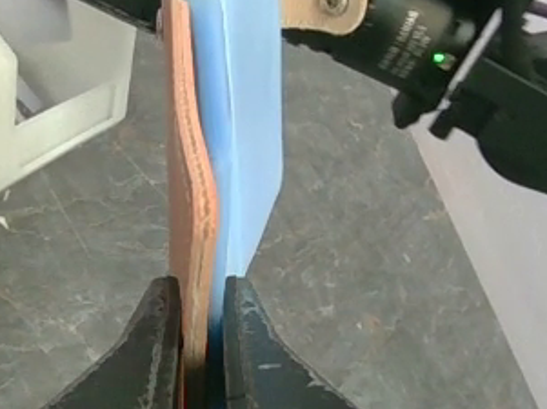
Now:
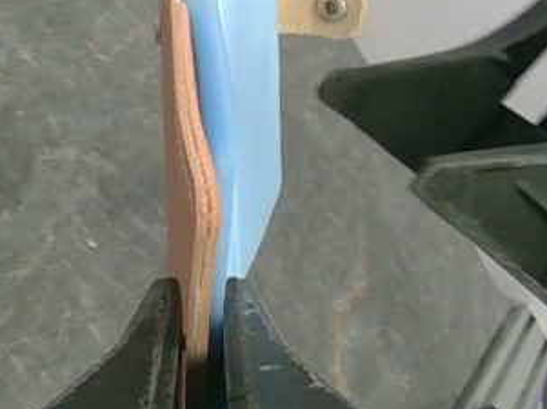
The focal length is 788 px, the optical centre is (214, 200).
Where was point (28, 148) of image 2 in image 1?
hidden
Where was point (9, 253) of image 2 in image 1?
hidden
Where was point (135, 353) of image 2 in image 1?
on the gripper
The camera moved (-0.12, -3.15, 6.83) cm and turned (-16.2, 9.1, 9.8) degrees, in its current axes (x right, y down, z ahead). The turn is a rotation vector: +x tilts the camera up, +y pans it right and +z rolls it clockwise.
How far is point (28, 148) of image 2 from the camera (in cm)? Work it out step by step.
Same point in image 1: hidden, so can't triangulate
Depth ≈ 38.8 cm
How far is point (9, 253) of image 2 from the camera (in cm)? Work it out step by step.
Same point in image 1: hidden, so can't triangulate
Depth ≈ 35.2 cm
